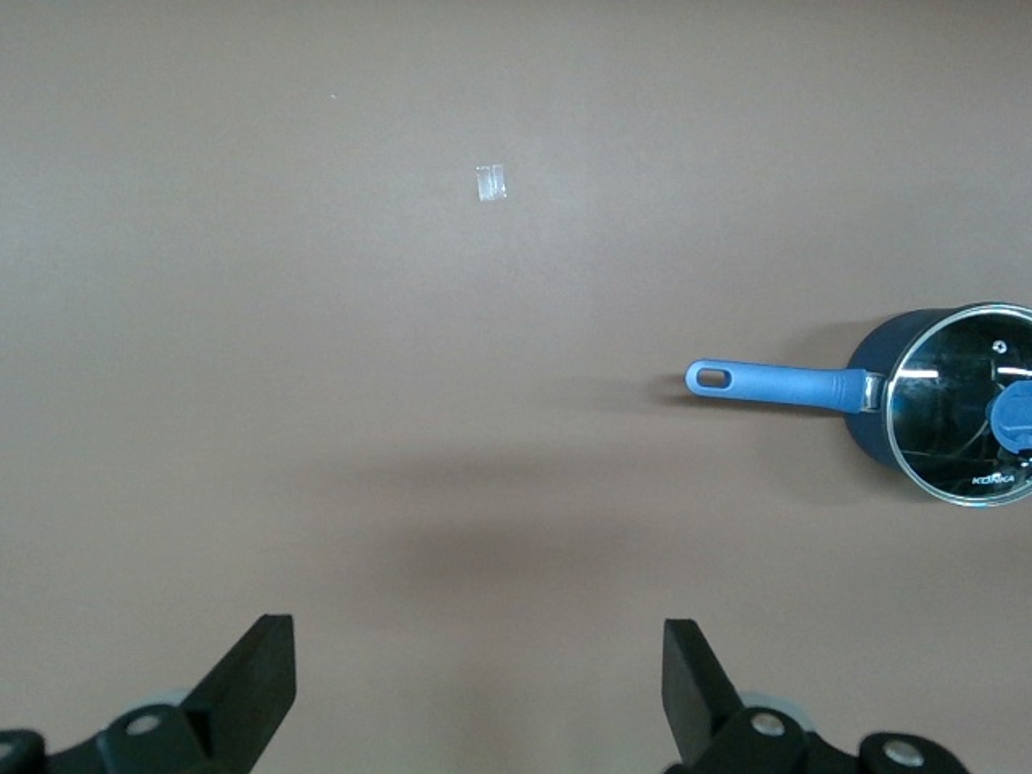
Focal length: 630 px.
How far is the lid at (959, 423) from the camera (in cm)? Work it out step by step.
Real span ≈ 16.2 cm
Edges: (959, 312), (959, 502)
Span in the image = 502 − 312 = 190 px
Depth = focal length × real span / span in the image = 630 × 16.2 / 190 = 53.7 cm
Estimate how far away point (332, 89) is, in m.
0.553
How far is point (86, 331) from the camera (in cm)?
58.4
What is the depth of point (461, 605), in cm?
62.4
